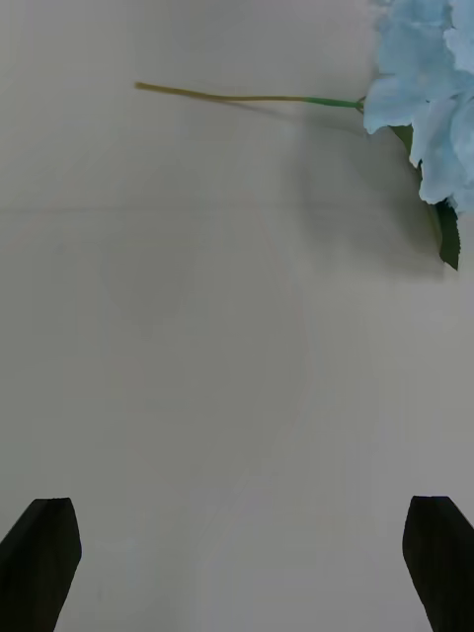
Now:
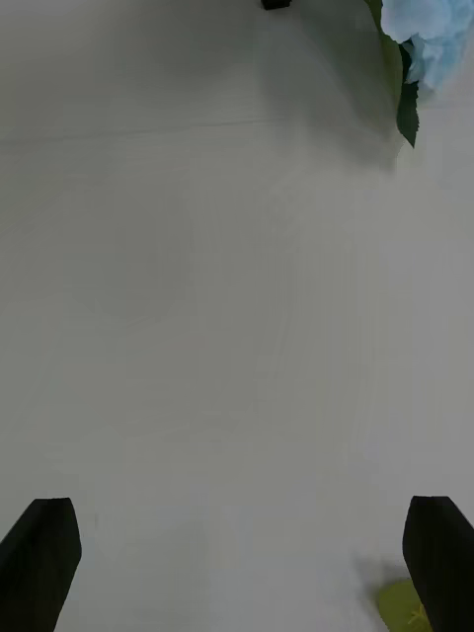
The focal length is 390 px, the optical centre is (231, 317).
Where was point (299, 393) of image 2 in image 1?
[312, 478]
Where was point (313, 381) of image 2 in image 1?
[326, 467]
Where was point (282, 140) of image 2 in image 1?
[308, 227]
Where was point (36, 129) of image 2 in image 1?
[73, 200]
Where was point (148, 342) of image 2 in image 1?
[166, 416]
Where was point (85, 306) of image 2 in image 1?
[106, 376]
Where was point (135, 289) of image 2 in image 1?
[157, 363]
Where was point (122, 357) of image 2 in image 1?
[139, 430]
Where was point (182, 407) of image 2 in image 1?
[194, 485]
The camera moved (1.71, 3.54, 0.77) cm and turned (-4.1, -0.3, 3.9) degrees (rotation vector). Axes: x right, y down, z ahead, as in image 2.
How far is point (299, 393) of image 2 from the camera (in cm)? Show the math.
Same point in image 1: (312, 478)
Lens distortion: small
Corrected for the turn = (312, 478) rotated by (4.1, 0.3, -3.9) degrees = (322, 441)
Disparity in y = 441 - 393 = 48 px
Pixels from centre = 441 - 317 = 124 px
Depth = (focal length · move down - pixels from centre · move ahead) / disparity = (390 · 3.54 - 124 · 0.77) / 48 = (1380.6 - 95.48) / 48 = 1285.12 / 48 = 26.8 cm
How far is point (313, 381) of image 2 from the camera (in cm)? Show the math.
Same point in image 1: (326, 467)
Lens distortion: small
Corrected for the turn = (326, 467) rotated by (4.1, 0.3, -3.9) degrees = (335, 429)
Disparity in y = 429 - 381 = 48 px
Pixels from centre = 429 - 317 = 112 px
Depth = (focal length · move down - pixels from centre · move ahead) / disparity = (390 · 3.54 - 112 · 0.77) / 48 = (1380.6 - 86.24) / 48 = 1294.36 / 48 = 27.0 cm
